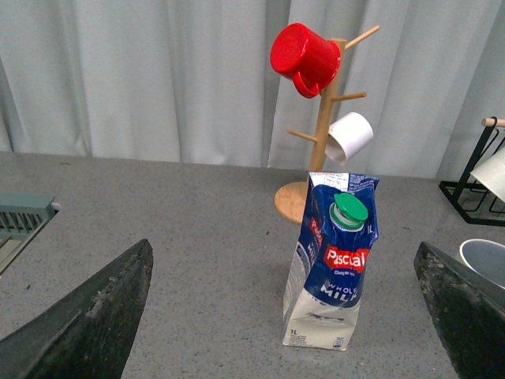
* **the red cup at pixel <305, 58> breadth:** 9.2 cm
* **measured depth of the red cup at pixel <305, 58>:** 39.3 cm
